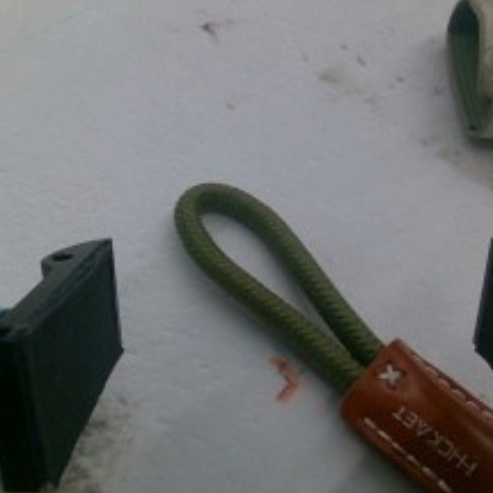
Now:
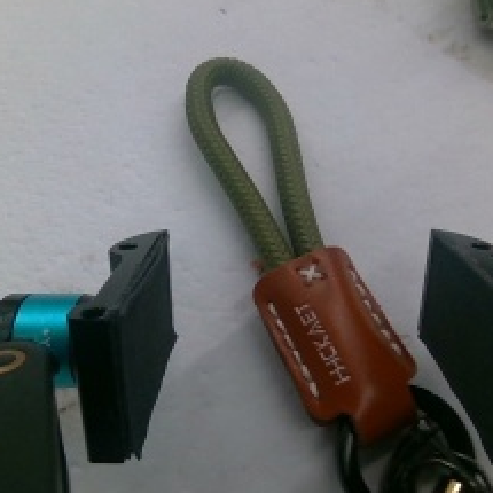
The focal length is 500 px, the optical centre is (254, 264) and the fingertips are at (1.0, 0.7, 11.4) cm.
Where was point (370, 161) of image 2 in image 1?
[379, 258]
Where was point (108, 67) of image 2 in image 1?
[119, 155]
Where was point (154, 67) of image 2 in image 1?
[165, 157]
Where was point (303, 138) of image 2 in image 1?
[314, 240]
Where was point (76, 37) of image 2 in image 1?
[86, 124]
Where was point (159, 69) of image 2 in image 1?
[170, 159]
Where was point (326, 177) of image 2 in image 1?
[339, 273]
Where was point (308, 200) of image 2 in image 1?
[346, 303]
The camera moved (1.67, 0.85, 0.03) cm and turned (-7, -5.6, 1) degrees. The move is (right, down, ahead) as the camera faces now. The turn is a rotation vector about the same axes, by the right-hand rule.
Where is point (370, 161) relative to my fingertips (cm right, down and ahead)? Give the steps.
In image 1: (379, 258)
Lens distortion: small
Corrected for the turn = (379, 258) rotated by (7, 5.6, -1) degrees = (433, 193)
Shift in x = 433 − 370 = 63 px
Pixels from centre = 433 − 254 = 179 px
Depth = (focal length × move right − pixels from centre × move ahead) ÷ shift = (500 × 1.67 − 179 × 0.03) ÷ 63 = (835 − 5.37) ÷ 63 = 829.63 ÷ 63 = 13.2 cm
Right of the camera = (x − centre x) × depth ÷ focal length = (370 − 254) × 13.2 ÷ 500 = 3.1 cm
Down from the camera = (y − centre y) × depth ÷ focal length = (161 − 264) × 13.2 ÷ 500 = -2.7 cm
Offset = (right, down, depth) − fingertips = (3.1, -2.7, 13.2) − (1.0, 0.7, 11.4) = (2.1, -3.4, 1.8) cm
Would the fingertips close on that exact spot? no
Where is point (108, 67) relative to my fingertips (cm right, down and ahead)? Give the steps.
In image 1: (119, 155)
Lens distortion: small
Corrected for the turn = (119, 155) rotated by (7, 5.6, -1) degrees = (164, 94)
Shift in x = 164 − 108 = 56 px
Pixels from centre = 164 − 254 = -90 px
Depth = (focal length × move right − pixels from centre × move ahead) ÷ shift = (500 × 1.67 − (-90) × 0.03) ÷ 56 = (835 − (-2.7)) ÷ 56 = 837.7 ÷ 56 = 15.0 cm
Right of the camera = (x − centre x) × depth ÷ focal length = (108 − 254) × 15.0 ÷ 500 = -4.4 cm
Down from the camera = (y − centre y) × depth ÷ focal length = (67 − 264) × 15.0 ÷ 500 = -5.9 cm
Offset = (right, down, depth) − fingertips = (-4.4, -5.9, 15.0) − (1.0, 0.7, 11.4) = (-5.4, -6.6, 3.6) cm
Would the fingertips close on that exact spot? no
